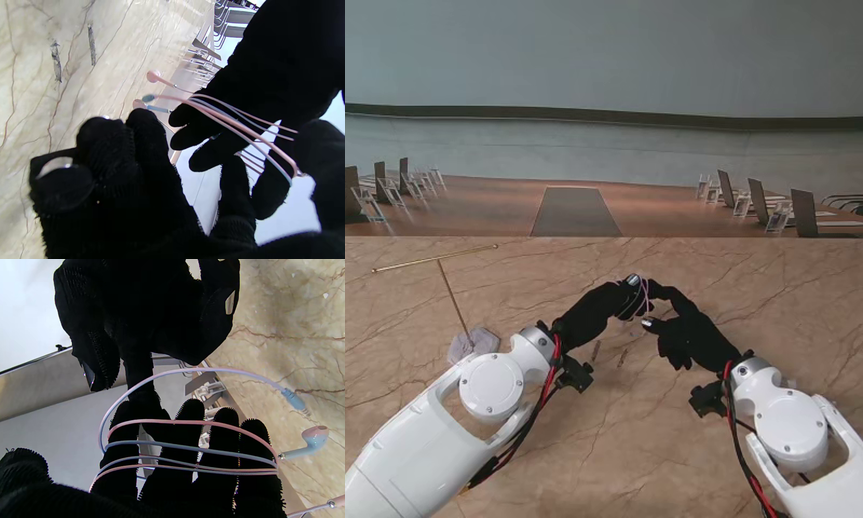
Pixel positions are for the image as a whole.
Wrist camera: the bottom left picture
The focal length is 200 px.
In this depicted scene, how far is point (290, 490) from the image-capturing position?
41.7cm

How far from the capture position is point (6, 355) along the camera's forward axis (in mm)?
1561

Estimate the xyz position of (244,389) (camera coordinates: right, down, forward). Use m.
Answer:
(0.170, 0.003, 0.484)

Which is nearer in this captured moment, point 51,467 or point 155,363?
point 51,467

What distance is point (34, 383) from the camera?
2.836 feet

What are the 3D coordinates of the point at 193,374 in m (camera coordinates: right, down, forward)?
(0.079, -0.050, 0.754)

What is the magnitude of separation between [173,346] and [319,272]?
170 mm

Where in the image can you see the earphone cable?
(183, 463)

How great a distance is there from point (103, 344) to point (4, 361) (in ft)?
6.755

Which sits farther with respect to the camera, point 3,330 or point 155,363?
point 3,330

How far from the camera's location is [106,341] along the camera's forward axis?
0.105 m

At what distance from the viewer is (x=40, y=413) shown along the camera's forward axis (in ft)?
2.394

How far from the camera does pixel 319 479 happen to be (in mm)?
311

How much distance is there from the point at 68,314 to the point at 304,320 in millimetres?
254

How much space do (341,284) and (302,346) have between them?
8.3 centimetres

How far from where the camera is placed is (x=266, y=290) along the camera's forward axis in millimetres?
290

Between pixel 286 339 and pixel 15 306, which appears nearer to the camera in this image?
pixel 286 339

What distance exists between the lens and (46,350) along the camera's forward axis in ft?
5.267

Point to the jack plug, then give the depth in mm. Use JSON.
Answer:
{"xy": [295, 400], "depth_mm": 284}
